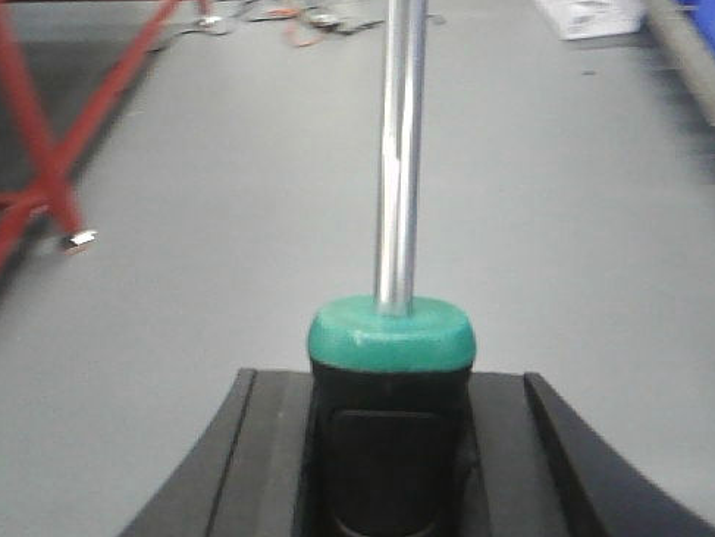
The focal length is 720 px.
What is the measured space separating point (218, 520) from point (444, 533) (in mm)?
35

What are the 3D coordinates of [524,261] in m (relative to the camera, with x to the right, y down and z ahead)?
(0.413, -0.016, 1.776)

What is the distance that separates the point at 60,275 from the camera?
72.52 inches

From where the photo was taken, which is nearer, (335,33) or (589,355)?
(589,355)

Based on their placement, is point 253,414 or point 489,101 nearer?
point 253,414

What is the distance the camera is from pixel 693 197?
1914 mm

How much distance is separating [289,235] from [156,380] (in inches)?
20.50

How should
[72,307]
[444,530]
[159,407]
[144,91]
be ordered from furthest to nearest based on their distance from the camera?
[144,91] > [72,307] > [159,407] > [444,530]

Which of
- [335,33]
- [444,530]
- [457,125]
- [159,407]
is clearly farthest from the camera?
[335,33]

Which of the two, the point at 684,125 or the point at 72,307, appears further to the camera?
the point at 684,125

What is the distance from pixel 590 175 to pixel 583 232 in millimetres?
256

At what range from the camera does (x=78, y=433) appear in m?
1.499

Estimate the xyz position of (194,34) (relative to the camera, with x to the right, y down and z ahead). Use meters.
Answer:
(-0.635, -0.916, 2.828)

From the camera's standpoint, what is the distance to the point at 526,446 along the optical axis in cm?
9.8

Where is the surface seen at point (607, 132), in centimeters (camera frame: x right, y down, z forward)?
(76.2, -41.6, 217.0)

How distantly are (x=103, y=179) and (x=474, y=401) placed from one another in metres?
2.175

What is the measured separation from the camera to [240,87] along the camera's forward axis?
250.2 cm

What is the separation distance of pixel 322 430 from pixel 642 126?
7.521 feet

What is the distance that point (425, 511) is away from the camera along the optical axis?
4.11 inches

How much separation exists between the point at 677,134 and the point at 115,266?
1645 millimetres

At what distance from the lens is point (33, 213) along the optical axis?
6.044 feet

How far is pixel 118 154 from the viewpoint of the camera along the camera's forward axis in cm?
222.4

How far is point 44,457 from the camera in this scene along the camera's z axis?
57.71 inches
